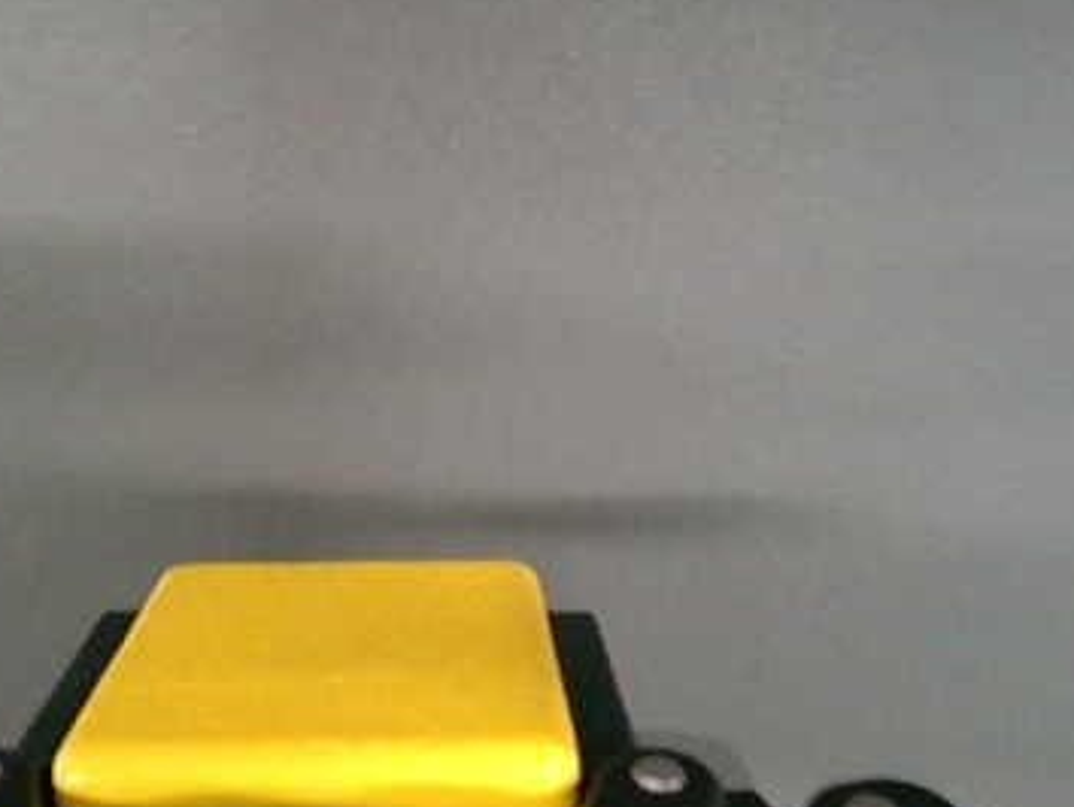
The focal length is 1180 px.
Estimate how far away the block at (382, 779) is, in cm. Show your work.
Physical size ≈ 5.0 cm
Opposite edges: (53, 779), (580, 779)
Size in pixels = 580 − 53 = 527 px
Depth = focal length × physical size ÷ size in pixels = 1180 × 5.0 ÷ 527 = 11.2 cm
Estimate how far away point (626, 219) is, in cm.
22.6
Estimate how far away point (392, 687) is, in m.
0.120
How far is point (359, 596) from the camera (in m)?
0.143
